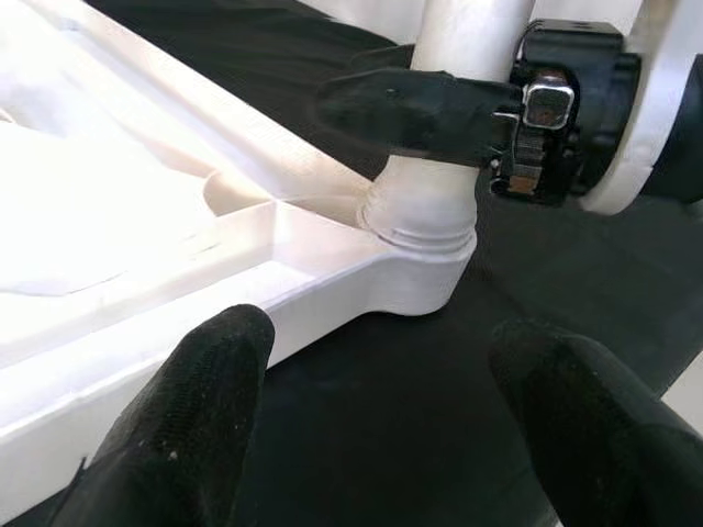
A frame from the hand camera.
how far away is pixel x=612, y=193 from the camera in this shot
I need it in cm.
That's 13.9 centimeters.

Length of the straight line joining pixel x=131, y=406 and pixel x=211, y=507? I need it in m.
Best guess: 0.022 meters.

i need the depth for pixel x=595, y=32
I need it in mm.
Close to 134 millimeters.

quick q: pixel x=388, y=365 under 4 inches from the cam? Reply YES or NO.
NO

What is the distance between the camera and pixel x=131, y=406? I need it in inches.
Depth: 2.9 inches.

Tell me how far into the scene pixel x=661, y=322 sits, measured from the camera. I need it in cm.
About 28.5 centimeters from the camera.

